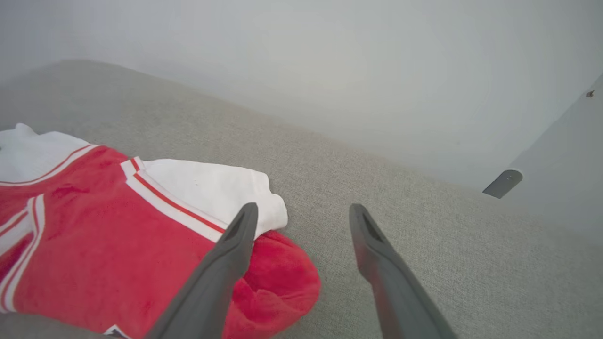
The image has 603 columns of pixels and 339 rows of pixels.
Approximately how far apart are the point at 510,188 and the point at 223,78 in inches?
27.93

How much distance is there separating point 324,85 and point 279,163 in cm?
25.3

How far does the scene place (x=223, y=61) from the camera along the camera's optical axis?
54.0 cm

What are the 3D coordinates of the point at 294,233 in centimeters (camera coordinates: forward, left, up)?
(22.9, 0.6, -6.3)

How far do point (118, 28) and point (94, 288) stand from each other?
2.424 feet

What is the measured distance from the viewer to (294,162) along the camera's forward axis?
11.93 inches

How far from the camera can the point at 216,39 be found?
0.508m

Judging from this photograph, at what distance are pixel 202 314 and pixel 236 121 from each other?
0.327m

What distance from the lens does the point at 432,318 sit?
2.29 inches

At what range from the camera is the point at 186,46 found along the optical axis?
555 mm

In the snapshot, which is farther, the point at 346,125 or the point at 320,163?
the point at 346,125

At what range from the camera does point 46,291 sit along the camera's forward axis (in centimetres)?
14.7

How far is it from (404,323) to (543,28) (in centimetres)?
44.1

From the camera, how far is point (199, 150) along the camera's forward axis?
0.299 m

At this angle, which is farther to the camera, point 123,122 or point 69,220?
point 123,122

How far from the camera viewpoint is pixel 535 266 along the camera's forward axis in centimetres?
23.1

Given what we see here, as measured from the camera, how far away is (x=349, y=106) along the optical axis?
1.585ft

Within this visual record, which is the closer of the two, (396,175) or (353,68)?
(396,175)

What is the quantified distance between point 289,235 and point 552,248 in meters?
0.298

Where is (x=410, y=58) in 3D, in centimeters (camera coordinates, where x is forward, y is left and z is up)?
(38.3, -18.2, 18.4)

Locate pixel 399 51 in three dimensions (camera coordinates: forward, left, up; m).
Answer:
(0.382, -0.164, 0.196)

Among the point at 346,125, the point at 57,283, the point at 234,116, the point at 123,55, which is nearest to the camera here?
the point at 57,283

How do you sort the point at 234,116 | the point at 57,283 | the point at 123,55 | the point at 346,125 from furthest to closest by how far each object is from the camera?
the point at 123,55
the point at 346,125
the point at 234,116
the point at 57,283
